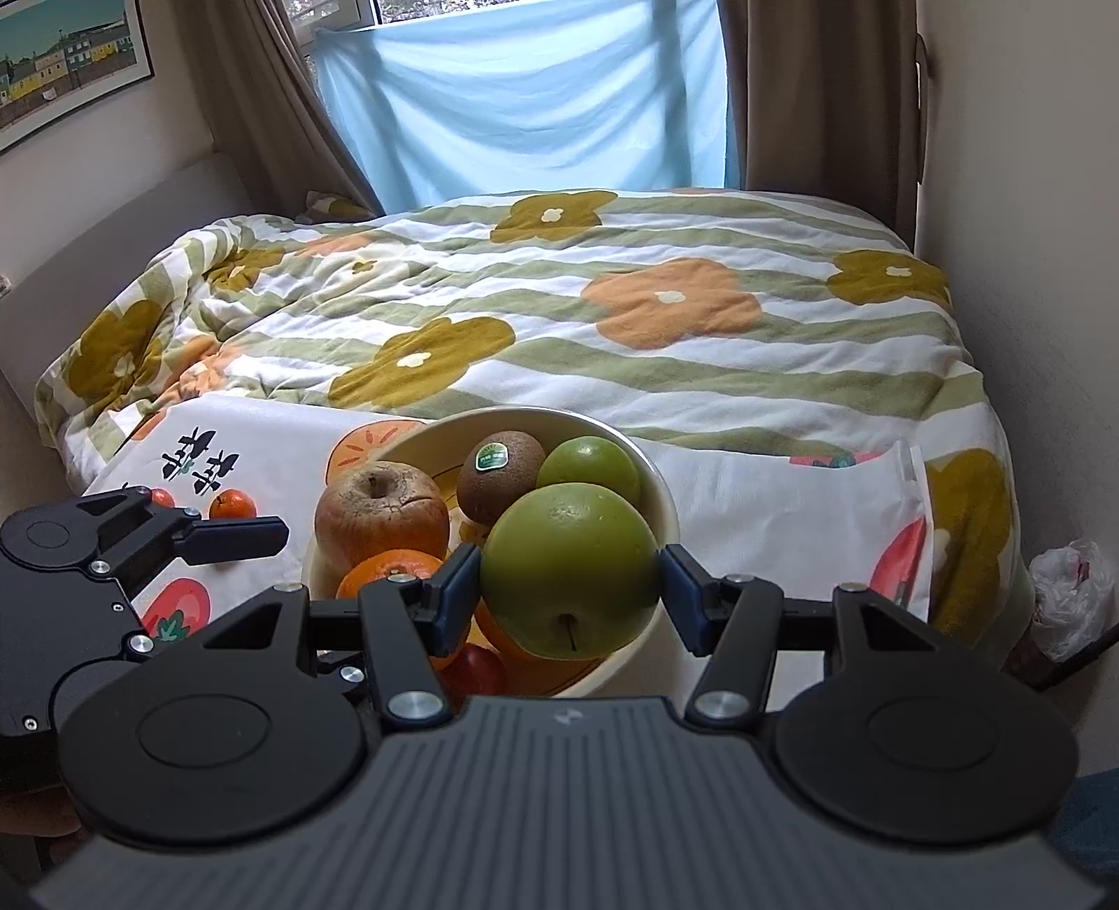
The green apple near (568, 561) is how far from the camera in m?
0.12
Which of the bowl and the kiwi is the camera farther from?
bowl
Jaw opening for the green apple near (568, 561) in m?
0.04
